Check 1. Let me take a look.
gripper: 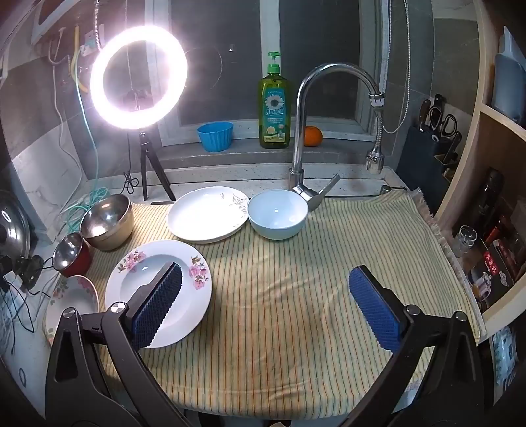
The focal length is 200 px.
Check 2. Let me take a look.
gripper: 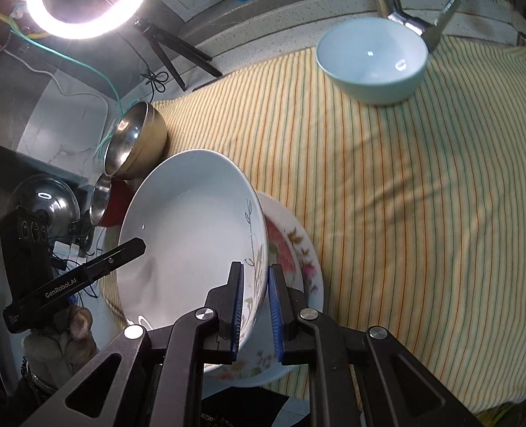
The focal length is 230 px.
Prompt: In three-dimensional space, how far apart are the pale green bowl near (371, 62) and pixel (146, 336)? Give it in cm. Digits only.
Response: 27.7

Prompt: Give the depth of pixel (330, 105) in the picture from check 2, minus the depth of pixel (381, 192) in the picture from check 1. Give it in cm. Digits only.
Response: -25.2

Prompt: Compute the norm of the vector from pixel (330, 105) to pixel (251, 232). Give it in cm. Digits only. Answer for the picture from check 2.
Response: 16.6

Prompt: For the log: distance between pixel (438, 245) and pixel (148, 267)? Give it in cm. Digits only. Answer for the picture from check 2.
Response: 26.8

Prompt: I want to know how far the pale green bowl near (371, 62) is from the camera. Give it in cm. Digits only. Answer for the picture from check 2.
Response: 18.0

